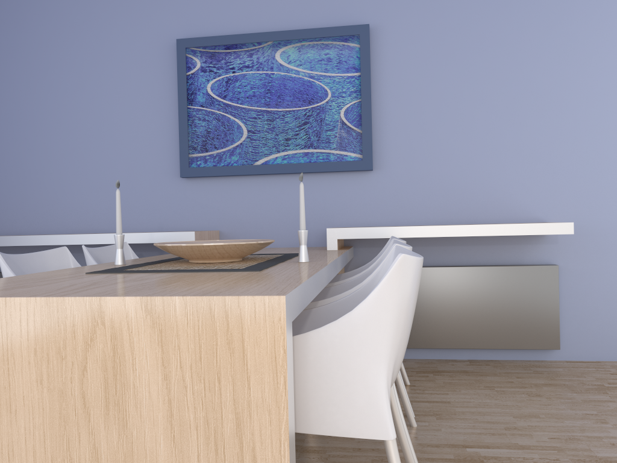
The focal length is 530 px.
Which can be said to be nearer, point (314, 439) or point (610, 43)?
point (314, 439)

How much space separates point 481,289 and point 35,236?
2.71m

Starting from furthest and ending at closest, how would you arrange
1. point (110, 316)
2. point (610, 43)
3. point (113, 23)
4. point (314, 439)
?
1. point (113, 23)
2. point (610, 43)
3. point (314, 439)
4. point (110, 316)

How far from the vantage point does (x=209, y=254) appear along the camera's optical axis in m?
2.05

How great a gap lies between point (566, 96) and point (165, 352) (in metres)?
2.99

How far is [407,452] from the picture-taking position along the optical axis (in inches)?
65.2

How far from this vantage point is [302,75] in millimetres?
3371

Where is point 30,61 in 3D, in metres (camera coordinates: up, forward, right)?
(1.18, 3.71, -1.93)

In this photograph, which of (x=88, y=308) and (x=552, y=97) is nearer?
(x=88, y=308)

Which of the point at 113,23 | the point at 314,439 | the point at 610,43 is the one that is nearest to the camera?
the point at 314,439

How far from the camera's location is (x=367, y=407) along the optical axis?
1.23 metres

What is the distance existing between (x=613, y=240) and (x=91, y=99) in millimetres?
3468

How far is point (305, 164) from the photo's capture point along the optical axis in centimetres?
338

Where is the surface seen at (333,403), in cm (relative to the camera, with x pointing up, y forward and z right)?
(-40, 124, 6)

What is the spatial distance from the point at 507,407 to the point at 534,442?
0.40m

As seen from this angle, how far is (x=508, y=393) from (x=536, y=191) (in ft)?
4.17

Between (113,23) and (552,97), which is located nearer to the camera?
(552,97)

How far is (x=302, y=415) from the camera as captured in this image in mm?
1258

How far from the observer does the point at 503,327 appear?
3212 millimetres

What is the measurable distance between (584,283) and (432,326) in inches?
37.1

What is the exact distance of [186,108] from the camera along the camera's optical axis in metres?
3.48

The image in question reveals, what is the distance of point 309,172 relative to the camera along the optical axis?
133 inches

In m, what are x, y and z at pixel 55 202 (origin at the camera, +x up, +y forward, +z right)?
(0.20, 3.70, -1.75)
